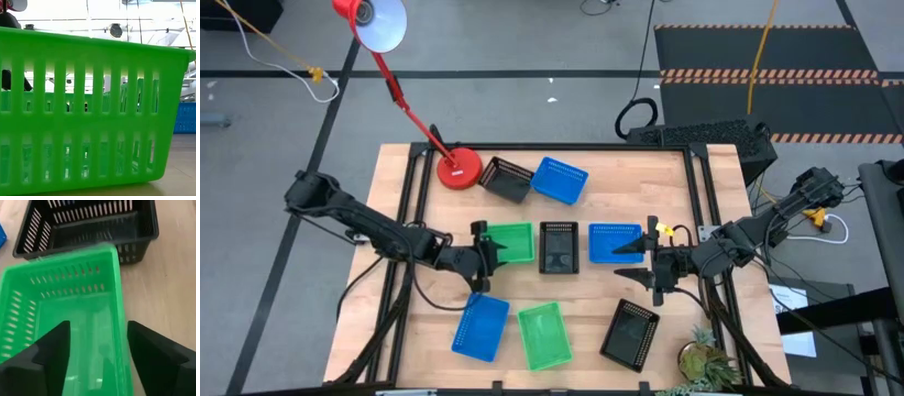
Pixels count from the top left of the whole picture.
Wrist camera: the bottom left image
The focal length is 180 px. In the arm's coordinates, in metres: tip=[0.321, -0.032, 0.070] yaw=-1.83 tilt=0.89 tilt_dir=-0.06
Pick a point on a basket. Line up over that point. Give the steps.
Basket: at (65, 293)
Going straight down, the gripper lands at: (111, 355)
Offset right in the image ≈ -0.048 m
Offset up in the image ≈ 0.073 m
Image right, in the arm's axes = (cos(yaw), sin(yaw)) = (cos(-1.83), sin(-1.83)) = (-0.256, -0.967)
Image up, in the arm's axes = (-sin(yaw), cos(yaw)) = (0.967, -0.256)
Move = offset right × image right + offset up × image up = -0.048 × (-0.256, -0.967) + 0.073 × (0.967, -0.256) = (0.083, 0.028) m
New position = tip + move = (0.321, -0.032) + (0.083, 0.028) = (0.404, -0.004) m
Distance to move = √(0.083² + 0.028²) = 0.088 m
Lined up before moving (within 0.02 m)? 0.088 ≥ 0.02, so no
